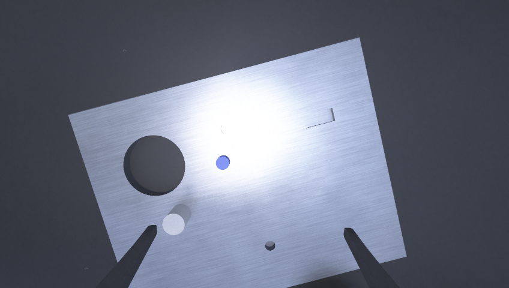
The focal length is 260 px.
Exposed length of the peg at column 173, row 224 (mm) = 19
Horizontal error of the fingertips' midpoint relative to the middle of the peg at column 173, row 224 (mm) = 52
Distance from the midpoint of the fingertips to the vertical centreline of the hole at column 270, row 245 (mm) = 43
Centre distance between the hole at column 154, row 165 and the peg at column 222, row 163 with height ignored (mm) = 49
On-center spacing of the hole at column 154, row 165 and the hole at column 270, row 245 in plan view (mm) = 102
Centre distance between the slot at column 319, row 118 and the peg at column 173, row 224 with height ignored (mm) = 120
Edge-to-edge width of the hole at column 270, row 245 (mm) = 8
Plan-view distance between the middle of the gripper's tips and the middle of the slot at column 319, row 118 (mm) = 72
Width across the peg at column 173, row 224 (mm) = 14
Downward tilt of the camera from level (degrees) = 84
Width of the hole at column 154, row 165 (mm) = 44
